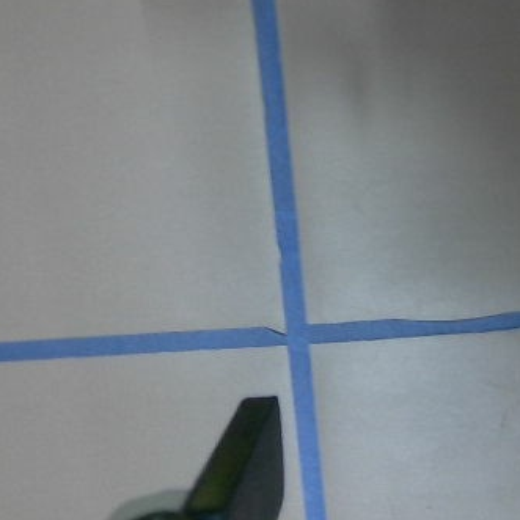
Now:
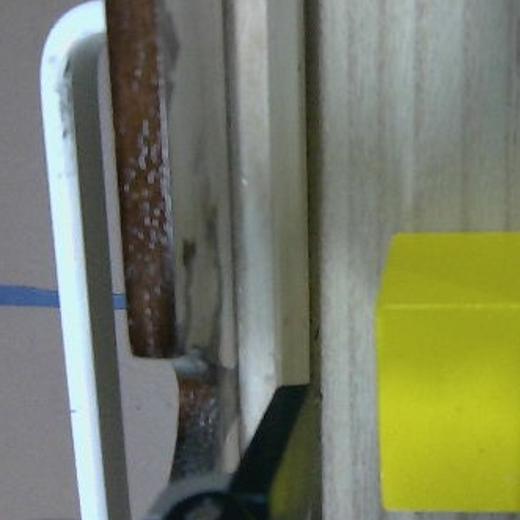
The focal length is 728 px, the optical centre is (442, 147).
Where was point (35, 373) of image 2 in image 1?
[400, 401]
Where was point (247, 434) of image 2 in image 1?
on the gripper
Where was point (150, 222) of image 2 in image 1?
out of view
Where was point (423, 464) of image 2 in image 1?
out of view
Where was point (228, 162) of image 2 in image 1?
out of view
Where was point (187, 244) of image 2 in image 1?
out of view
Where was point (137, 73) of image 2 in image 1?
out of view
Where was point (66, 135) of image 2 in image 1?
out of view
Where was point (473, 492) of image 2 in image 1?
out of view
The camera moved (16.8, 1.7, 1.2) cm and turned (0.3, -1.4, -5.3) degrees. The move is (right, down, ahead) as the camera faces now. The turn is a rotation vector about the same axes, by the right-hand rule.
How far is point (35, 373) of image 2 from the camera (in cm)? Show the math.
Match in image 1: (400, 401)
Lens distortion: small
Without the rotation = (400, 401) rotated by (-0.3, 1.4, 5.3) degrees = (394, 401)
Shift in x = 394 - 35 = 359 px
Pixels from centre = 394 - 442 = -48 px
Depth = (focal length · move right - pixels from centre · move ahead) / shift = (728 · 16.8 - (-48) · 1.2) / 359 = (12230.4 - (-57.6)) / 359 = 12288 / 359 = 34.2 cm
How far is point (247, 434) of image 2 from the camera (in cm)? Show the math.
Match in image 1: it moves with the camera, so can't triangulate
Depth ≈ 12.8 cm
